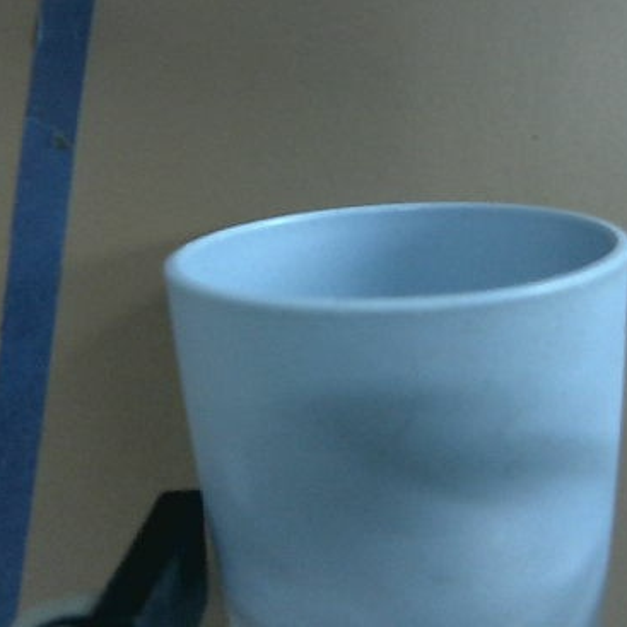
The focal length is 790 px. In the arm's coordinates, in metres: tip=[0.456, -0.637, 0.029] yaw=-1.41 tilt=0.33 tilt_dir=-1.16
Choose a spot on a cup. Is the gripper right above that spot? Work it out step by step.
Cup: pixel (402, 371)
Where the gripper would land: (440, 505)
Offset right in the picture ~ -0.019 m
Offset up in the picture ~ 0.035 m
Picture right, in the arm's axes = (cos(yaw), sin(yaw)) = (cos(-1.41), sin(-1.41)) = (0.160, -0.987)
Picture up, in the arm's axes = (-sin(yaw), cos(yaw)) = (0.987, 0.160)
Move = offset right * picture right + offset up * picture up = -0.019 * (0.160, -0.987) + 0.035 * (0.987, 0.160) = (0.032, 0.024) m
Target = tip + move = (0.456, -0.637) + (0.032, 0.024) = (0.488, -0.613) m
Distance to move = sqrt(0.032**2 + 0.024**2) = 0.040 m
Lined up (within 0.02 m)? 0.040 >= 0.02, so no
